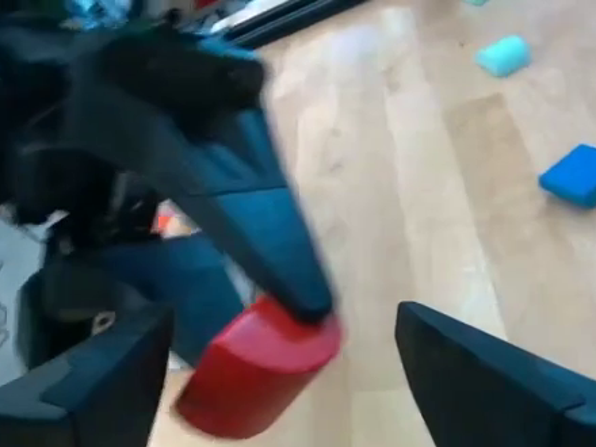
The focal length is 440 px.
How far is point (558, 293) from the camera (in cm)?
25.5
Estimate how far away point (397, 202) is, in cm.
35.3
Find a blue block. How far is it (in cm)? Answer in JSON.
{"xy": [580, 180], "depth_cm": 26.8}
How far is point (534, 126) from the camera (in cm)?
33.5
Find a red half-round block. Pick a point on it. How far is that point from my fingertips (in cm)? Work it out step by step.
Where the fingertips would meet: pixel (289, 325), depth ≈ 11.0 cm
Red half-round block: pixel (264, 358), depth ≈ 8.5 cm
Forward = object depth - fingertip depth = 8.5 - 11.0 = -2.5 cm
Right of the fingertips ≈ -0.7 cm
Down from the fingertips ≈ 0.2 cm
Straight-line distance = √(forward² + right² + down²) = √((-2.5)² + (-0.7)² + 0.2²) = 2.6 cm
